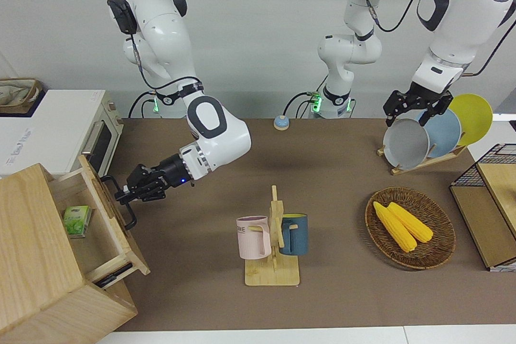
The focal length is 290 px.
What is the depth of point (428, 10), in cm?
59.8
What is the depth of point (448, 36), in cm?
56.3
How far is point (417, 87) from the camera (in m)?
0.671
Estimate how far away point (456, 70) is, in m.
0.591
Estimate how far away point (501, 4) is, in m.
0.498
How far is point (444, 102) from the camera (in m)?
0.716
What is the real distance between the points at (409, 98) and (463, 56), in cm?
14.1
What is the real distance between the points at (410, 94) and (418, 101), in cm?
2.8
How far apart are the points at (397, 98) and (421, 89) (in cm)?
5.1
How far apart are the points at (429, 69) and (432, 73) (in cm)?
1.1
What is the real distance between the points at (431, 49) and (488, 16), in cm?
10.7
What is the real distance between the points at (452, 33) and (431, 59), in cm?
6.0
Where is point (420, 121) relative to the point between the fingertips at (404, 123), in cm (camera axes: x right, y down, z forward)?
4.3, -0.6, -0.1
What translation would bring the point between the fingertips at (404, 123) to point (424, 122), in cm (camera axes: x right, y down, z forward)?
4.6, -0.1, -1.7
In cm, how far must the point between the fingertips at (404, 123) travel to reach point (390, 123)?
5.3
